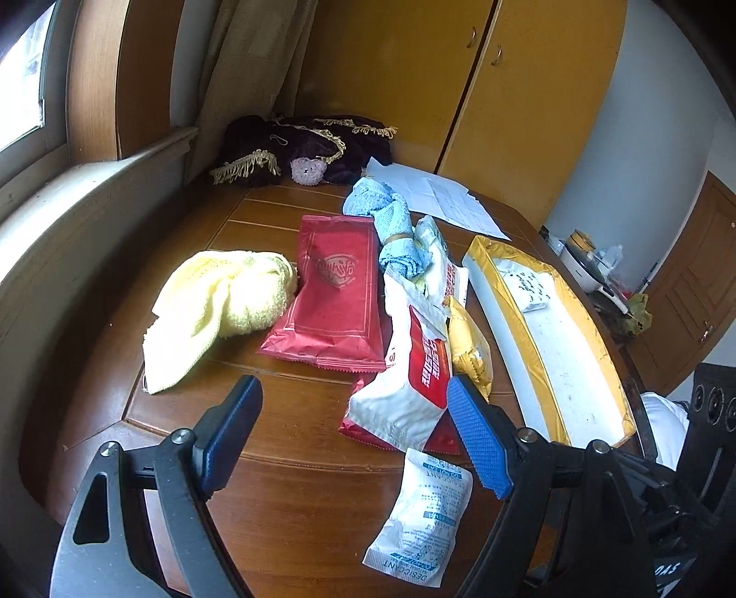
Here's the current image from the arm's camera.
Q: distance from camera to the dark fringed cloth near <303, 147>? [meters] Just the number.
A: 0.438
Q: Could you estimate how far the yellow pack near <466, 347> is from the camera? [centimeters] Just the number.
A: 20.1
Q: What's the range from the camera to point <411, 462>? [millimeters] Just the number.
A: 150
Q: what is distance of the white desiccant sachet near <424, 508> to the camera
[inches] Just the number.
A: 5.1
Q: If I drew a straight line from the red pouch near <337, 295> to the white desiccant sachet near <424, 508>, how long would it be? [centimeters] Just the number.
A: 16.1
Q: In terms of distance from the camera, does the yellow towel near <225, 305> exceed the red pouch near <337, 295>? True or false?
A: false
